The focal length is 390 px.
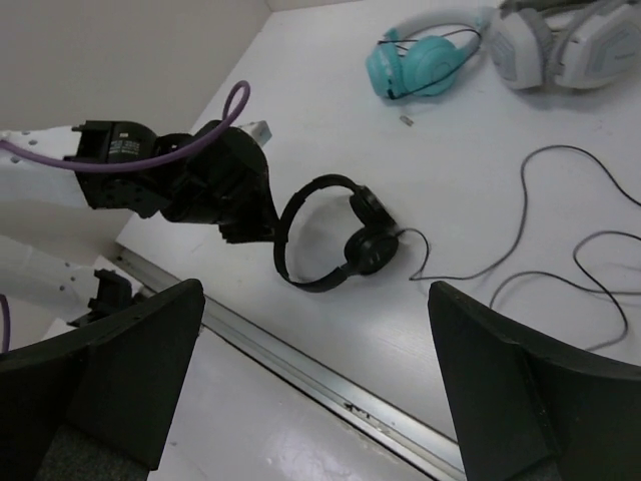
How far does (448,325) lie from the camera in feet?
0.408

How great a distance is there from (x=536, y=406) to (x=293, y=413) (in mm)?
451

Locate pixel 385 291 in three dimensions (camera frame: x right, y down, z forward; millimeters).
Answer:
(71, 68, 503)

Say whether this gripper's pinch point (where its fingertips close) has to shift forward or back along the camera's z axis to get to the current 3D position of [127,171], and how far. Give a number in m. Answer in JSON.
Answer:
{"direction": "forward", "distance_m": 0.200}

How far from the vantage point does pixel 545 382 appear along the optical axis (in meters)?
0.069

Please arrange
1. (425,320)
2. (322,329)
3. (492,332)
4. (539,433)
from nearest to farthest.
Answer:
(539,433) → (492,332) → (425,320) → (322,329)

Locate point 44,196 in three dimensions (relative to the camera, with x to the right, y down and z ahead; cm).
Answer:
(-26.1, -3.7, 35.7)

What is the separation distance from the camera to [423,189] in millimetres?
547

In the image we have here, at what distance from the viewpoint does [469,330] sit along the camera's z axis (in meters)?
0.105

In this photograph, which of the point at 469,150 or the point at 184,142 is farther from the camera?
the point at 469,150

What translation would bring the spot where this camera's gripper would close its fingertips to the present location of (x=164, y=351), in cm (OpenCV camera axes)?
(-4.2, 1.4, -3.5)

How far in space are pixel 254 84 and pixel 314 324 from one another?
600 millimetres

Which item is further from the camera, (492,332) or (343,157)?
(343,157)

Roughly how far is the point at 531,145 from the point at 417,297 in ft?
0.802

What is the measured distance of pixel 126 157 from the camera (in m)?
0.349

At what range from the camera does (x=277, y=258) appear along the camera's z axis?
0.554 m

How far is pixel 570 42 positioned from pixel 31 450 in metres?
0.553

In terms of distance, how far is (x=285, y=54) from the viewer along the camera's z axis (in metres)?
0.880

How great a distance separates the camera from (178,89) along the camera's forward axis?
88.2cm

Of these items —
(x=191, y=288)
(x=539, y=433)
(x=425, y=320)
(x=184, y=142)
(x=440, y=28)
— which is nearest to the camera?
(x=539, y=433)

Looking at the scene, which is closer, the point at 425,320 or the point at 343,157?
the point at 425,320

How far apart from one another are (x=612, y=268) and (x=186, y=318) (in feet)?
1.408

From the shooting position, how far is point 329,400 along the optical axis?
1.550 ft

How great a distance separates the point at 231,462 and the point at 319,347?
0.583ft

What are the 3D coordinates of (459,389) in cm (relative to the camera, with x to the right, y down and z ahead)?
(3.8, 4.4, 11.4)

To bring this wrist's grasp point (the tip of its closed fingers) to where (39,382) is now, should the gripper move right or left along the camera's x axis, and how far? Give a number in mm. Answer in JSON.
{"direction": "left", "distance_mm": 43}

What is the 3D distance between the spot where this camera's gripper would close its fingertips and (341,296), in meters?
0.386
